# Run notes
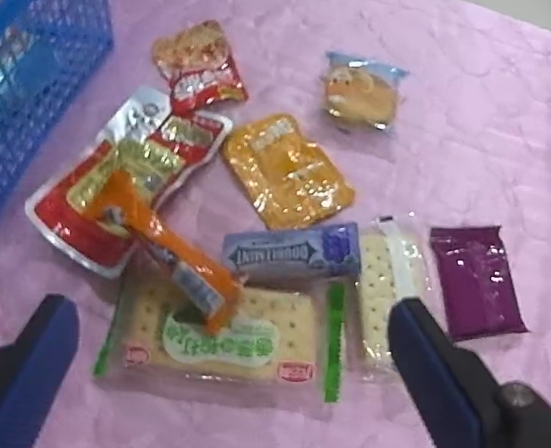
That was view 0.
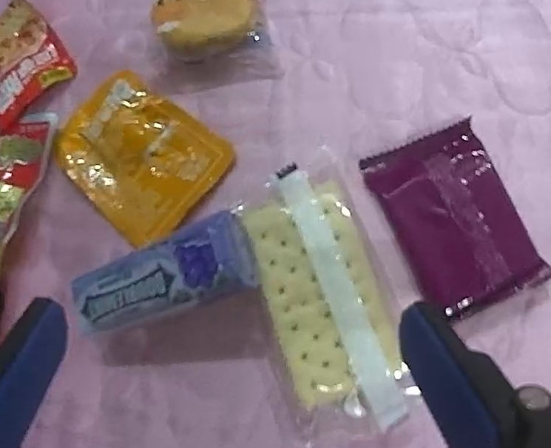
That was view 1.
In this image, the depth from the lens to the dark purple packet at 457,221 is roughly 0.178 metres.
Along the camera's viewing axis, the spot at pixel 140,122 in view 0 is 0.318 metres out.
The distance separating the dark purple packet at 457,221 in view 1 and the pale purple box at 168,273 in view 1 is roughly 0.117 metres.
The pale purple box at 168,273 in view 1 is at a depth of 0.164 metres.
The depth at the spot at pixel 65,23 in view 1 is 0.251 metres.
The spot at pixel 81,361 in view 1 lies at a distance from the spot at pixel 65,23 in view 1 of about 0.210 metres.
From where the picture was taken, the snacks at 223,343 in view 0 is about 0.233 metres away.
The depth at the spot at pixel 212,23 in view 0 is 0.355 metres.
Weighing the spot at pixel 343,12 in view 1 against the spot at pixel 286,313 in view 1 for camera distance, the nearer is the spot at pixel 286,313 in view 1.
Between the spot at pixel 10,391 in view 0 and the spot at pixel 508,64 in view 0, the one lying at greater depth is the spot at pixel 508,64 in view 0.
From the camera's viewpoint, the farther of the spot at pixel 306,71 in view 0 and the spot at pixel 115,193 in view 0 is the spot at pixel 306,71 in view 0.
